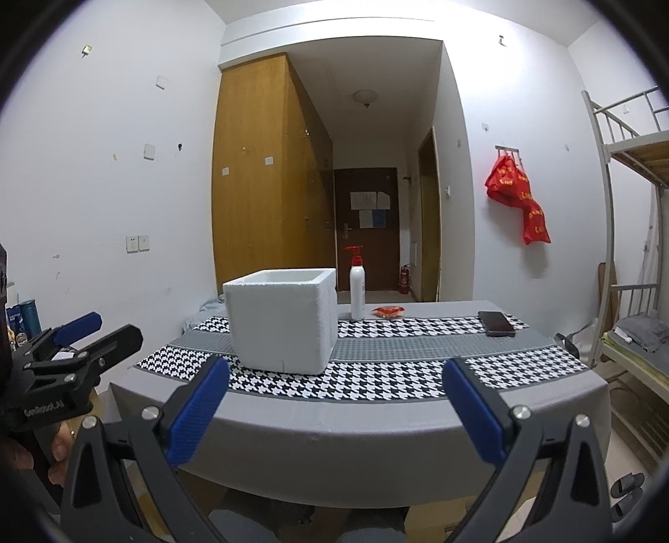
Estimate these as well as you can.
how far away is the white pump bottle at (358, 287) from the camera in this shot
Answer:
Approximately 26.6 in.
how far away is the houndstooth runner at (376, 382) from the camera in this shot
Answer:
Approximately 15.5 in.
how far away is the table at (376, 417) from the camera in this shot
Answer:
Approximately 12.0 in.
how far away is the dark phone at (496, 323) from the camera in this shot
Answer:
Approximately 22.1 in.
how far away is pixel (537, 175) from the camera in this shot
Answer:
Approximately 49.9 in.
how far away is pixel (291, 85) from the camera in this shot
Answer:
Approximately 64.6 in.
